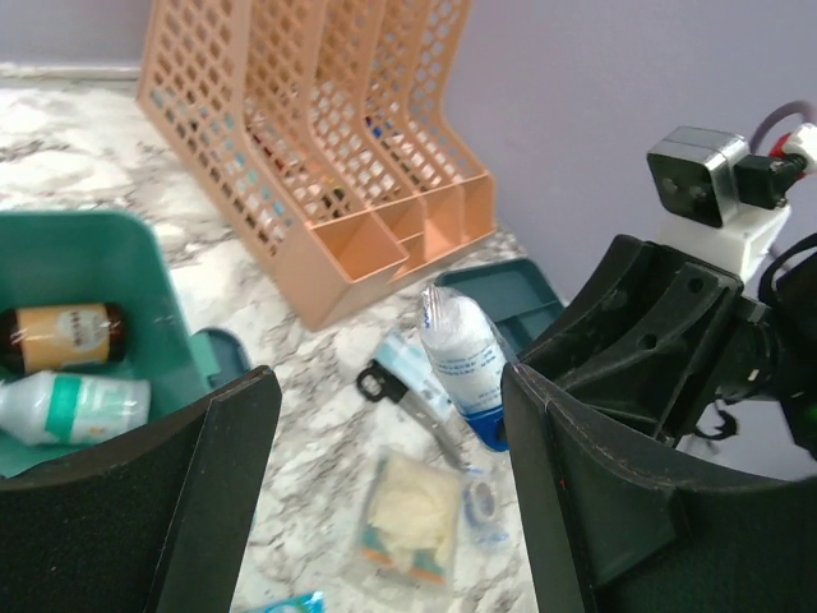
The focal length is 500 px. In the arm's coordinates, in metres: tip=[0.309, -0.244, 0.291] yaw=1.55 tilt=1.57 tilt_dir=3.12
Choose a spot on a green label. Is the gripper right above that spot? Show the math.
Green label: at (64, 402)
Spot straight below the gripper: (188, 568)
Offset right in the picture ≈ -0.103 m
Offset up in the picture ≈ 0.071 m
Picture right, in the arm's axes = (cos(yaw), sin(yaw)) = (cos(1.55), sin(1.55)) = (0.021, 1.000)
Picture up, in the arm's axes = (-sin(yaw), cos(yaw)) = (-1.000, 0.021)
Move = offset right × picture right + offset up × picture up = -0.103 × (0.021, 1.000) + 0.071 × (-1.000, 0.021) = (-0.073, -0.102) m
New position = tip + move = (0.309, -0.244) + (-0.073, -0.102) = (0.236, -0.346) m
Distance to move = √((-0.073)² + (-0.102)²) = 0.125 m
Lined up (within 0.02 m)? 0.125 ≥ 0.02, so no
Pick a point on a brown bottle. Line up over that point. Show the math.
Brown bottle: at (64, 335)
Spot straight below the gripper: (188, 568)
Offset right in the picture ≈ -0.121 m
Offset up in the picture ≈ 0.115 m
Picture right, in the arm's axes = (cos(yaw), sin(yaw)) = (cos(1.55), sin(1.55)) = (0.021, 1.000)
Picture up, in the arm's axes = (-sin(yaw), cos(yaw)) = (-1.000, 0.021)
Move = offset right × picture right + offset up × picture up = -0.121 × (0.021, 1.000) + 0.115 × (-1.000, 0.021) = (-0.118, -0.119) m
New position = tip + move = (0.309, -0.244) + (-0.118, -0.119) = (0.191, -0.363) m
Distance to move = √((-0.118)² + (-0.119)²) = 0.168 m
Lined up before the move (within 0.02 m)? 0.168 ≥ 0.02, so no
